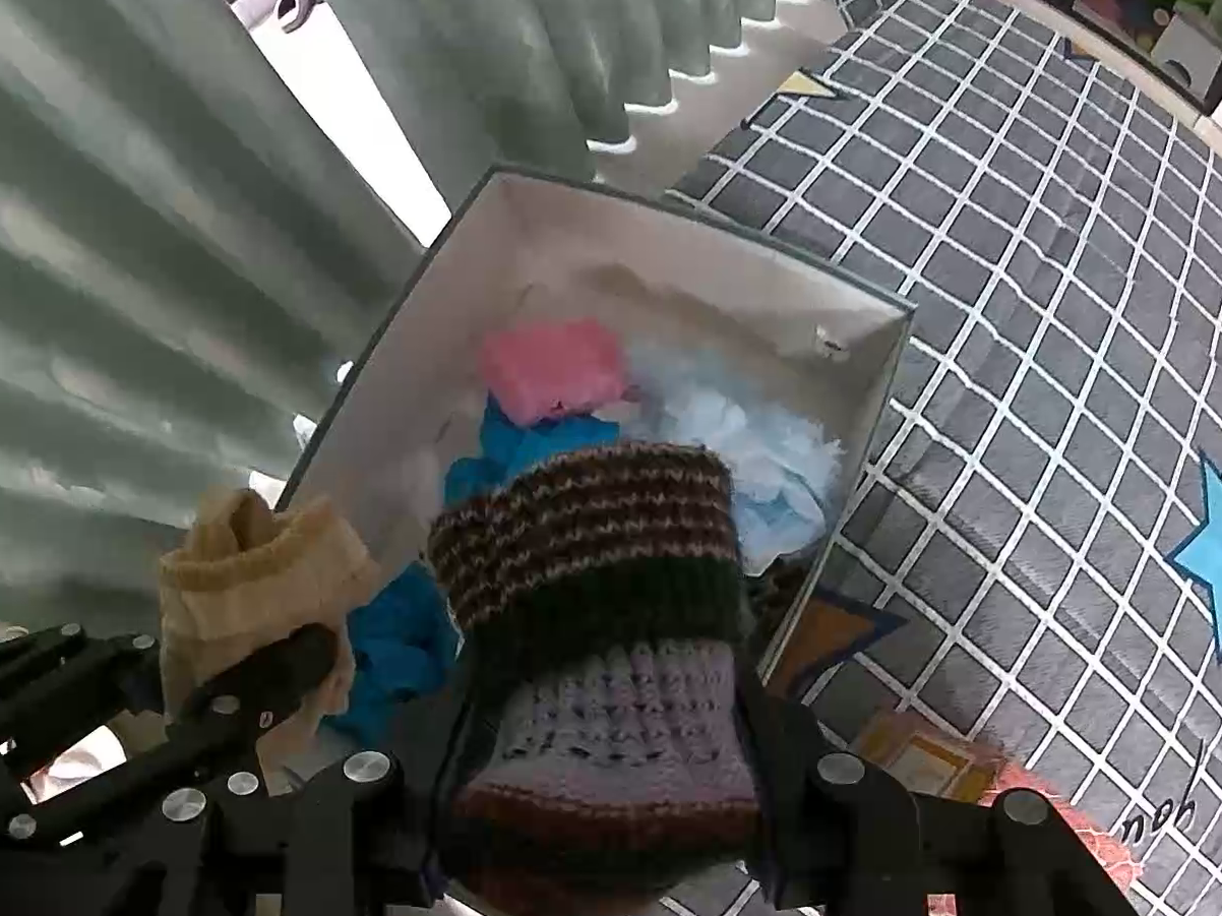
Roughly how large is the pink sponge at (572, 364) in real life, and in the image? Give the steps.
Physical size ≈ 6.8 cm
Edge pixels: (486, 383), (621, 354)
Size in pixels = √((621 - 486)² + (383 - 354)²) = 138 px
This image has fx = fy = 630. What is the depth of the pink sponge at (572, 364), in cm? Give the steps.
Distance from the camera = focal length · physical size / size in pixels = 630 · 6.8 / 138 = 31.0 cm
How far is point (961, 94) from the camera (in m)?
0.340
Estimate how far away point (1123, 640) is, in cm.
25.4
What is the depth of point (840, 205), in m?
0.337
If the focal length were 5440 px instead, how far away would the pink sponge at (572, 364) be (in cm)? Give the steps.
Distance from the camera = focal length · physical size / size in pixels = 5440 · 6.8 / 138 = 268.1 cm
